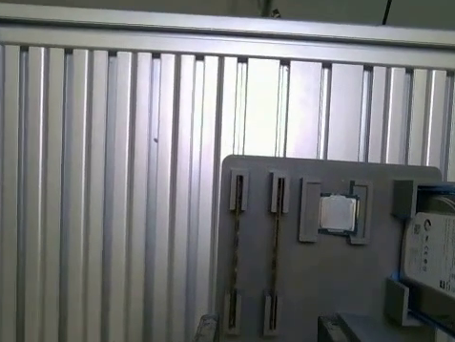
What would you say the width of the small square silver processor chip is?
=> ~3.2 cm
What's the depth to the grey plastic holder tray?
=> ~35.3 cm
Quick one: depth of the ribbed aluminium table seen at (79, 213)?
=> ~34.8 cm
